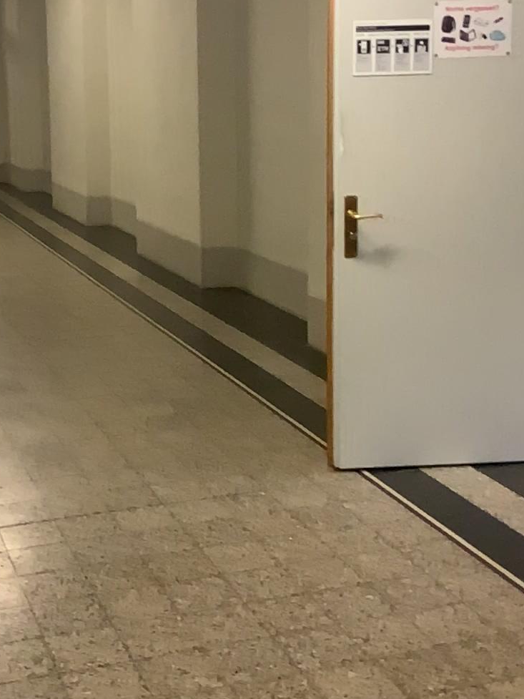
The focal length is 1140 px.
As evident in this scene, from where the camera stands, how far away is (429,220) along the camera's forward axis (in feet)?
14.4

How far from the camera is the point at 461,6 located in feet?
13.8

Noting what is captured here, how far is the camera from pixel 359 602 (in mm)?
3464

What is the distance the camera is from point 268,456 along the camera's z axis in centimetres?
469

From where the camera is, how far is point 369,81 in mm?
4218

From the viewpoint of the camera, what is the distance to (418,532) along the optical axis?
3960 mm

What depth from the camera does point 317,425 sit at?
5.01m

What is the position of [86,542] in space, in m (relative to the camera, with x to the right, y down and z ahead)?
(-0.59, 0.64, 3.84)

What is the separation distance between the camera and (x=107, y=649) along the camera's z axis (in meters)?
3.17

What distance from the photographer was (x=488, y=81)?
429cm
